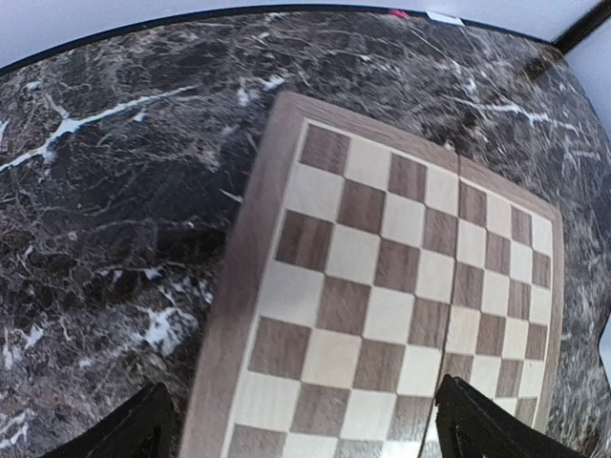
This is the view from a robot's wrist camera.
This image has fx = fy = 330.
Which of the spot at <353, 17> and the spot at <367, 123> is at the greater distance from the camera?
That would be the spot at <353, 17>.
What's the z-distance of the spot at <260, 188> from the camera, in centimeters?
It's roughly 18.7 cm from the lens.
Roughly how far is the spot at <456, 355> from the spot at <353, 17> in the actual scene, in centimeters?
31.5 cm
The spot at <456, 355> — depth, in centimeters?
Depth: 18.7 cm.
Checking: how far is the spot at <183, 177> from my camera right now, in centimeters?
Approximately 20.4 cm.
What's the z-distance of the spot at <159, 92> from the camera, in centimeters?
About 21.5 cm.
